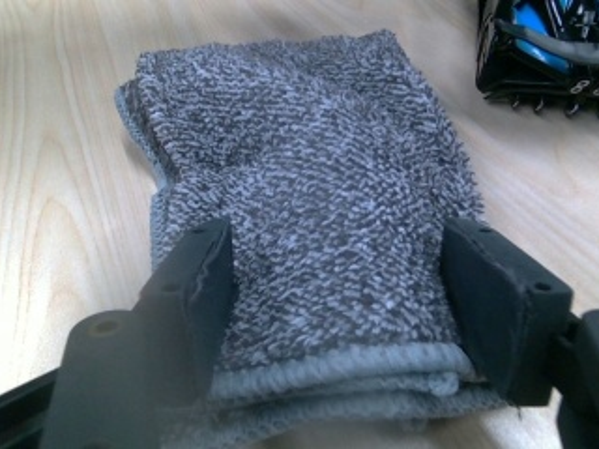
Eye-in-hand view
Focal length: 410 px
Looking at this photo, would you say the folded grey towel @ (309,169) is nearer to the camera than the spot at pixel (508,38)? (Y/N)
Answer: Y
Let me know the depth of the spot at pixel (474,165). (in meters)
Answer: 0.144 meters
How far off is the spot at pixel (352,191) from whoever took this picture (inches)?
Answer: 3.9 inches
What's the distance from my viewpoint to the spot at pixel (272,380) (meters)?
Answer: 0.077 meters
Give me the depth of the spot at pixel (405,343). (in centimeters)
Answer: 7.8 centimeters
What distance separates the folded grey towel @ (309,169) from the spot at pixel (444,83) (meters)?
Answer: 0.100 meters
